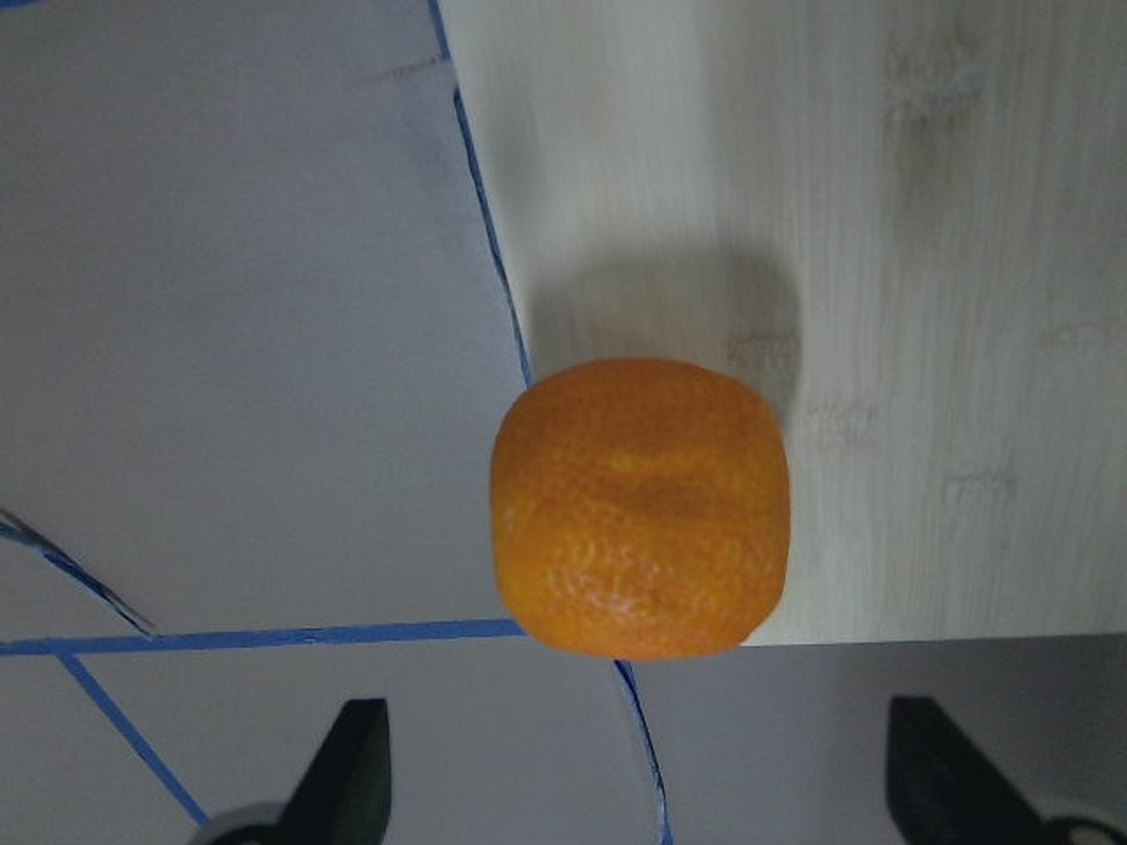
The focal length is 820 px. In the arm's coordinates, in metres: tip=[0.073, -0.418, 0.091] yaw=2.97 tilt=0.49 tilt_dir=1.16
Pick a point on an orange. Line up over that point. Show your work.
Orange: pixel (640, 492)
Where the gripper would land: (637, 636)
Error right in the image ≈ -0.001 m
Error up in the image ≈ 0.032 m
Image right, in the arm's axes = (cos(yaw), sin(yaw)) = (cos(2.97), sin(2.97)) = (-0.985, 0.171)
Image up, in the arm's axes = (-sin(yaw), cos(yaw)) = (-0.171, -0.985)
Move = error right · image right + error up · image up = -0.001 · (-0.985, 0.171) + 0.032 · (-0.171, -0.985) = (-0.004, -0.032) m
Target = tip + move = (0.073, -0.418) + (-0.004, -0.032) = (0.069, -0.450) m
Distance to move = √((-0.004)² + (-0.032)²) = 0.032 m
Lined up already (within 0.02 m)? 0.032 ≥ 0.02, so no
